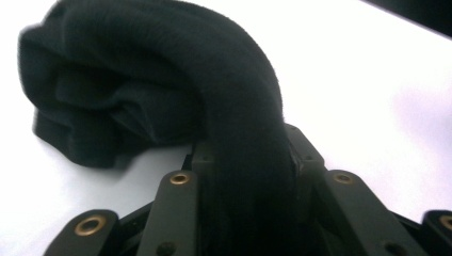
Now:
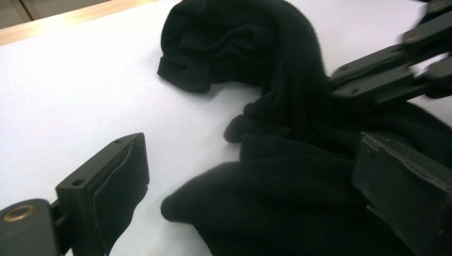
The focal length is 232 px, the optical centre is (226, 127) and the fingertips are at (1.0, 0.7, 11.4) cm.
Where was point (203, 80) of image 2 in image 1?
[101, 152]
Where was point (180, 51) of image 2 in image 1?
[59, 104]
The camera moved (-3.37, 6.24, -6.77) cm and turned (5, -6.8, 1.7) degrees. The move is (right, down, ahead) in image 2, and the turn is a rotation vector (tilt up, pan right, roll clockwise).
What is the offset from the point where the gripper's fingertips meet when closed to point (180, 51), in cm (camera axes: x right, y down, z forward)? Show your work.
Same point in image 1: (59, 104)
Lens distortion: small
With the camera's turn undone = (59, 104) rotated by (-5, 6.8, -1.7) degrees = (98, 129)
Disparity in x = 98 − 180 = -82 px
Pixels from centre = 98 − 226 = -128 px
Depth = (focal length × move right − pixels from centre × move ahead) ÷ disparity = (232 × (-3.37) − (-128) × (-6.77)) ÷ (-82) = (-781.84 − 866.56) ÷ (-82) = -1648.4 ÷ (-82) = 20.1 cm
Right of the camera = (x − centre x) × depth ÷ focal length = (180 − 226) × 20.1 ÷ 232 = -4.0 cm
Down from the camera = (y − centre y) × depth ÷ focal length = (51 − 127) × 20.1 ÷ 232 = -6.6 cm
Offset = (right, down, depth) − fingertips = (-4.0, -6.6, 20.1) − (1.0, 0.7, 11.4) = (-5.0, -7.3, 8.7) cm
Between the fingers? no
